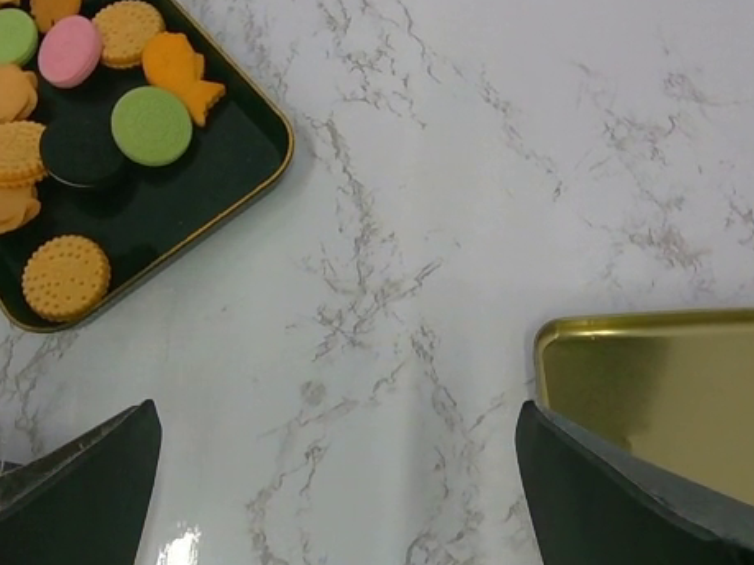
Imagine arms parked at each side of the frame. Which arm, right or left, would need to stretch more to reach the green cookie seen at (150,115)?
Answer:
right
If I widen the canvas only on the side where the orange fish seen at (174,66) lies relative to the gripper, do I extend the left or right edge?
Answer:
left
